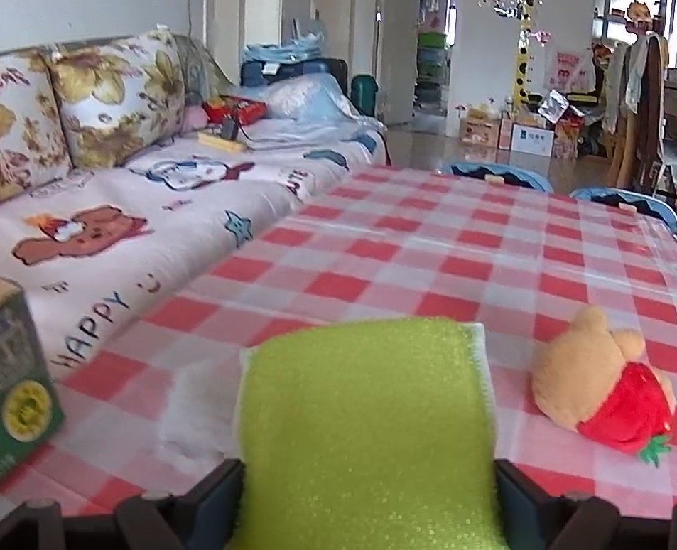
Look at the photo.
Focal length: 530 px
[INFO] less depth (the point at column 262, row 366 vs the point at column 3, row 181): The point at column 262, row 366.
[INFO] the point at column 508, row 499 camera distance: 0.11 metres.
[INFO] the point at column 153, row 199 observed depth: 1.05 metres.
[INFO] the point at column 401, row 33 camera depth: 4.20 metres.
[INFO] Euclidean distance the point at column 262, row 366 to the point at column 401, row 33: 4.59 metres.
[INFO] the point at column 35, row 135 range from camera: 0.98 metres.
